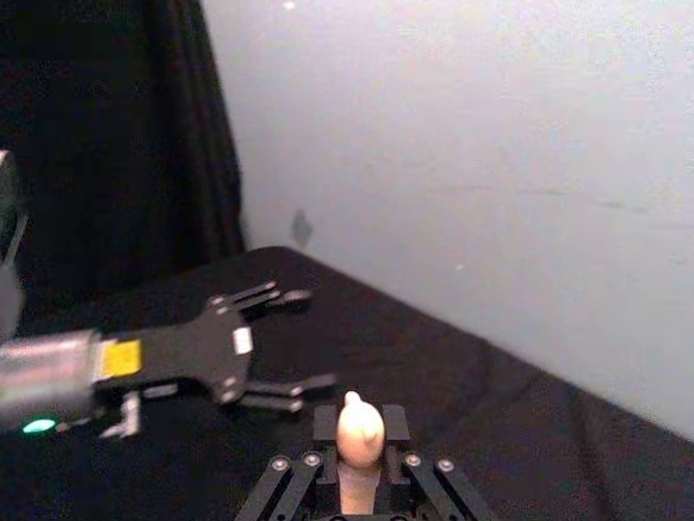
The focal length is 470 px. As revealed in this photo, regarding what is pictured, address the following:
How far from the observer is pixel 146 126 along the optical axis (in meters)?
0.84

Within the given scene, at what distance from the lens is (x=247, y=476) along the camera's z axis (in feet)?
1.21

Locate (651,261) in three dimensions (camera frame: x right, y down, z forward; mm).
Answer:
(233, 1, 360)

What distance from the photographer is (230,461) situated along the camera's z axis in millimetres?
384

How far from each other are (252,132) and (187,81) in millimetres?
149

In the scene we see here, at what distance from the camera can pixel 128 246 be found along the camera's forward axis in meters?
0.88

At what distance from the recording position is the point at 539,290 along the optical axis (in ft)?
1.47

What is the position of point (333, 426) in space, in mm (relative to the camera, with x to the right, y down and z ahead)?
(-4, 52, 145)

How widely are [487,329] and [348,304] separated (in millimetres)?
181

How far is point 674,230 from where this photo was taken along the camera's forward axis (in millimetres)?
341

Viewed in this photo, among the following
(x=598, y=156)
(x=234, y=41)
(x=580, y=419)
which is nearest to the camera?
(x=598, y=156)

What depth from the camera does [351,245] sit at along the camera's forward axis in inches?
26.75

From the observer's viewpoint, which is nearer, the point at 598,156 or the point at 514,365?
the point at 598,156

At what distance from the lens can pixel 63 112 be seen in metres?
0.76

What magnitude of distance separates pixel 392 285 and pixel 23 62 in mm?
659

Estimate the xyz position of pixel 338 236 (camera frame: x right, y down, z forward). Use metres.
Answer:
(-0.013, -0.035, 0.698)

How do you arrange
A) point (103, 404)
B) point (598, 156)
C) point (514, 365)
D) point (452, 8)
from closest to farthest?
1. point (103, 404)
2. point (598, 156)
3. point (452, 8)
4. point (514, 365)

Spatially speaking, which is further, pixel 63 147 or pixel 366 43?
pixel 63 147

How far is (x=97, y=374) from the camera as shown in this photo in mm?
281

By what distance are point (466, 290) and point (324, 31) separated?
356 mm

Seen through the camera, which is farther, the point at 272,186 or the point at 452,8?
the point at 272,186

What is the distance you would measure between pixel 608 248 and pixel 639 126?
0.318ft

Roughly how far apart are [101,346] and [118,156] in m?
0.63
